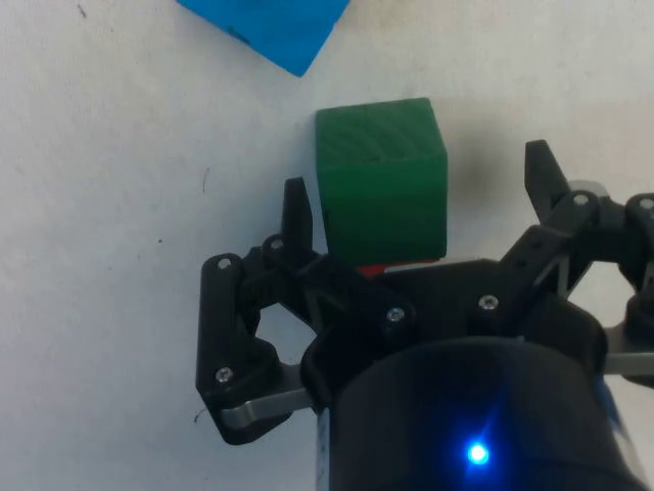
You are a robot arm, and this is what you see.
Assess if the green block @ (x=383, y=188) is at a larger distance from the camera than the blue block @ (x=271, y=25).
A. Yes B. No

A. Yes

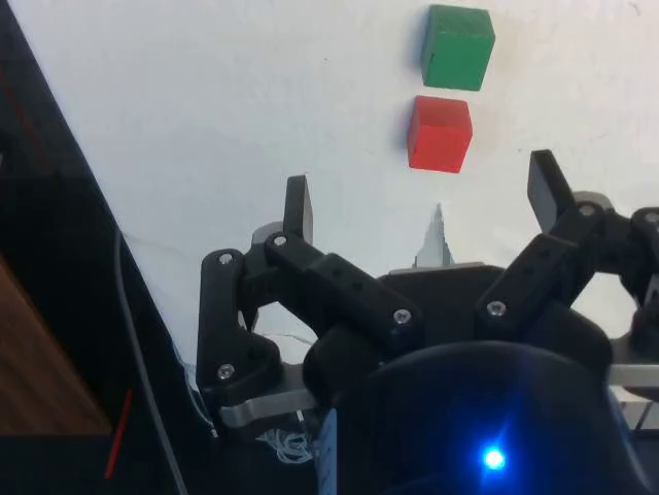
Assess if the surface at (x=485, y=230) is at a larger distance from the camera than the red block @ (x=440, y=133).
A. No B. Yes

B. Yes

